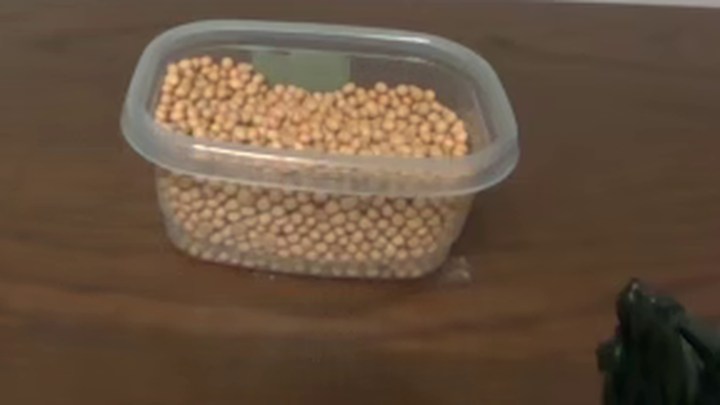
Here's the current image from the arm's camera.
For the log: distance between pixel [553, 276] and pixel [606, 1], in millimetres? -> Just about 336 millimetres.
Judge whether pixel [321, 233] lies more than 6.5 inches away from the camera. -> Yes
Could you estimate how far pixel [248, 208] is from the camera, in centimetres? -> It's about 32.3 centimetres away.
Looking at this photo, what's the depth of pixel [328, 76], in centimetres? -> Maybe 39.4 centimetres.
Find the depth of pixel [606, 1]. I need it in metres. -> 0.643 metres from the camera.
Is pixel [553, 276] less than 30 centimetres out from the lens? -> No
